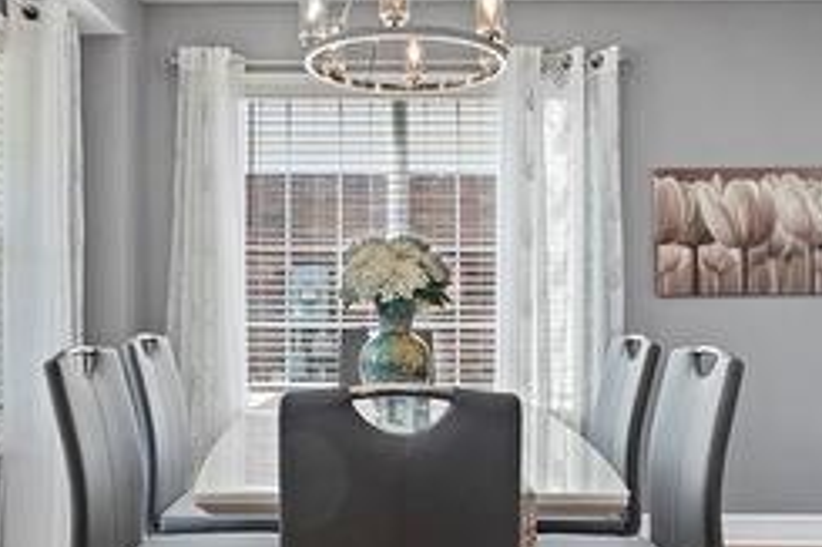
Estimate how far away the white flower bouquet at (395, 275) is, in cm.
259.0
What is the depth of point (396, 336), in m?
2.729
